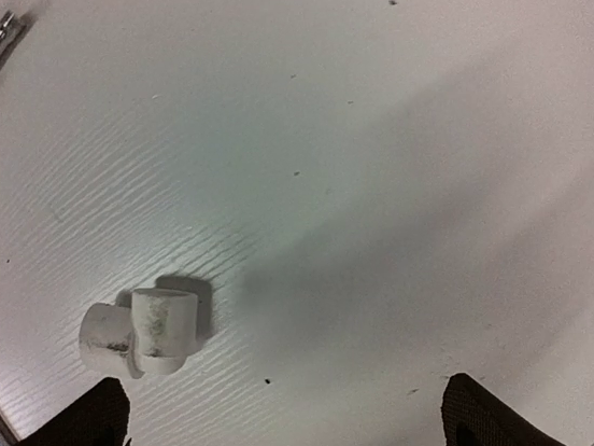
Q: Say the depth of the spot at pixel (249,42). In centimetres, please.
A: 19.7 centimetres.
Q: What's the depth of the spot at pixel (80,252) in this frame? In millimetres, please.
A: 195 millimetres.
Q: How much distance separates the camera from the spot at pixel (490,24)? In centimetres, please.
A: 20.2 centimetres.
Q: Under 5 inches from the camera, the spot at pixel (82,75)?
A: No.
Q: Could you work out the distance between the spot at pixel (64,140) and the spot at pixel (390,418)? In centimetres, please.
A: 26.3 centimetres.
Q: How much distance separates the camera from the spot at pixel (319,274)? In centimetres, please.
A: 19.9 centimetres.
